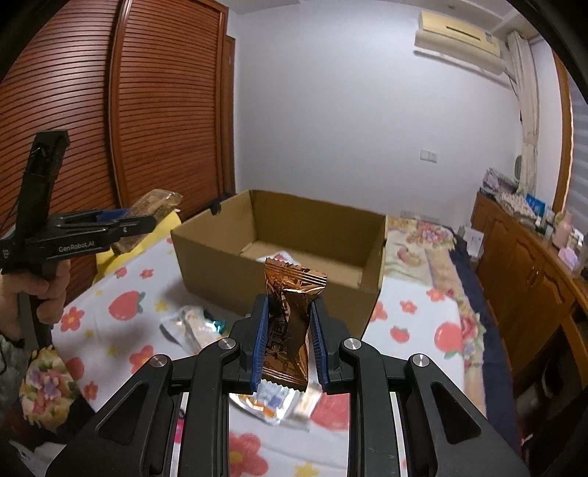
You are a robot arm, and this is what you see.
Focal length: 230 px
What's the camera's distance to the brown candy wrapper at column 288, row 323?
The camera is 0.11 m from the brown candy wrapper at column 288, row 323.
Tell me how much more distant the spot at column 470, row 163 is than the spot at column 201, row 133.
0.40 m, approximately.
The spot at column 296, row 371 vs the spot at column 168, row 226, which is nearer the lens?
The spot at column 296, row 371 is closer.
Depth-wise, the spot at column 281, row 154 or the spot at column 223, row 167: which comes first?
Should be the spot at column 223, row 167.
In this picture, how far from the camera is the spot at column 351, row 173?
Maybe 1.98 m.
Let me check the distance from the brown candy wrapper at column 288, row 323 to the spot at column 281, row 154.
About 2.22 m apart.
